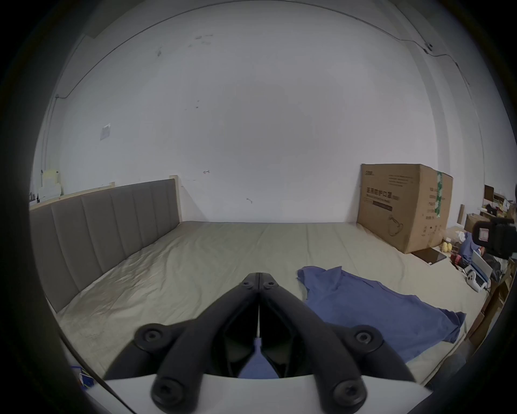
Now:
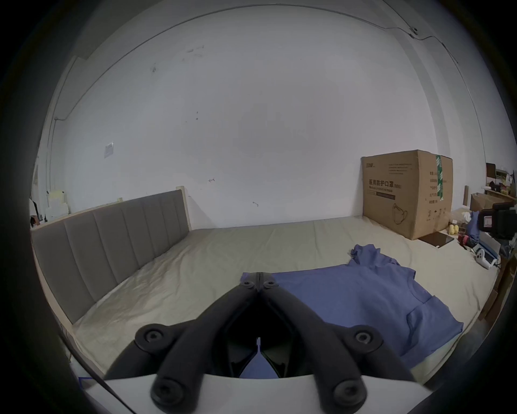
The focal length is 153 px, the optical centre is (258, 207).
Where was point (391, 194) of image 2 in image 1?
[388, 205]
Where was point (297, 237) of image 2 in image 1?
[289, 238]
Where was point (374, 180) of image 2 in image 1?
[373, 189]
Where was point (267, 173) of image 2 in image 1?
[264, 170]
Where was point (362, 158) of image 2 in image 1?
[362, 165]
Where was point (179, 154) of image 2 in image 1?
[176, 142]
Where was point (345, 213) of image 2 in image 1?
[339, 218]
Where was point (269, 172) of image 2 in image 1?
[267, 169]
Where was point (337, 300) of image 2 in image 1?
[326, 309]
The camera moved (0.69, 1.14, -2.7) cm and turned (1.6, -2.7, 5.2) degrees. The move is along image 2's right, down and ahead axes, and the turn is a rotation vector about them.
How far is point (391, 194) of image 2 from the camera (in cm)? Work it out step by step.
Match in image 1: (388, 205)
Lens distortion: too large to triangulate
Depth ~ 75.3 cm
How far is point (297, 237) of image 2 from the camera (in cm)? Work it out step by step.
Match in image 1: (289, 238)
Lens distortion: small
Corrected for the turn = (289, 238) rotated by (-1.6, 2.7, -5.2) degrees = (300, 240)
Shift in x = 300 - 297 = 3 px, too small to triangulate
Depth ~ 88.3 cm
